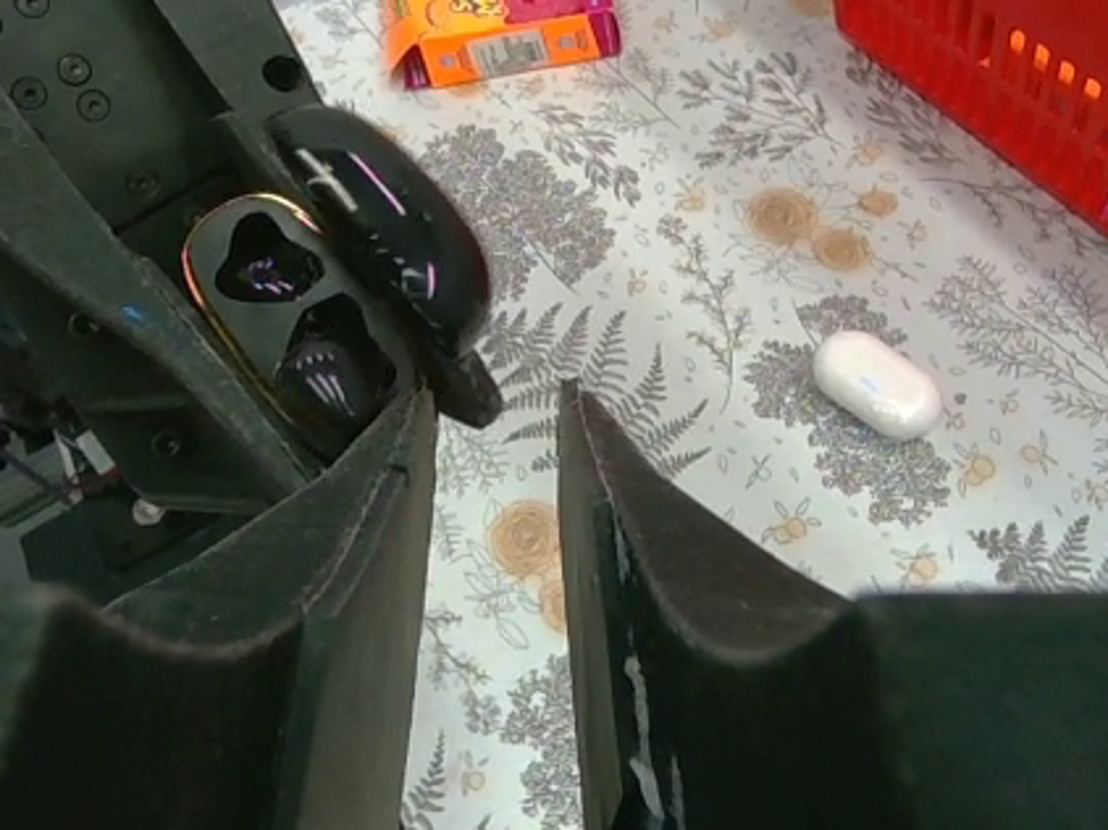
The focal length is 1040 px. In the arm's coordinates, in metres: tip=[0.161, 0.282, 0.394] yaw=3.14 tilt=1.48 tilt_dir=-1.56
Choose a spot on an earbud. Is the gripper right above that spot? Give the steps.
Earbud: at (400, 235)
Spot straight below the gripper: (680, 800)
Offset right in the picture ≈ -0.010 m
Offset up in the picture ≈ 0.023 m
Picture right, in the arm's axes = (cos(yaw), sin(yaw)) = (cos(3.14), sin(3.14)) = (-1.000, 0.002)
Picture up, in the arm's axes = (-sin(yaw), cos(yaw)) = (-0.002, -1.000)
Move = offset right × picture right + offset up × picture up = -0.010 × (-1.000, 0.002) + 0.023 × (-0.002, -1.000) = (0.010, -0.023) m
Target = tip + move = (0.161, 0.282) + (0.010, -0.023) = (0.171, 0.259) m
Distance to move = √(0.010² + (-0.023)²) = 0.025 m
Lined up (within 0.02 m)? 0.025 ≥ 0.02, so no
